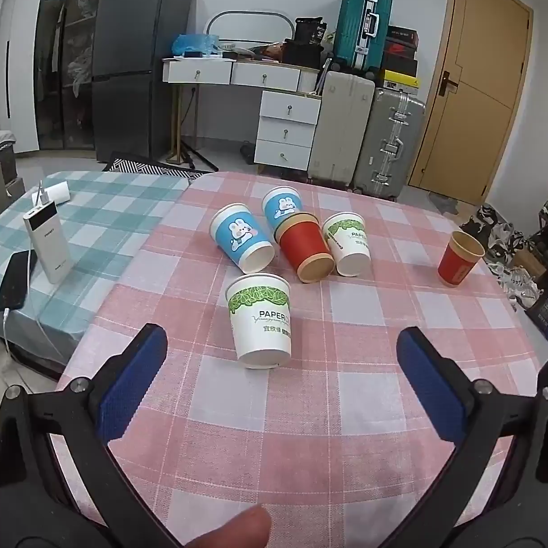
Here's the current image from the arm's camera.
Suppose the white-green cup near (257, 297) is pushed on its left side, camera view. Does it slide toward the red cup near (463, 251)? Yes
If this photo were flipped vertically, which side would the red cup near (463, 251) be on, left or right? Right
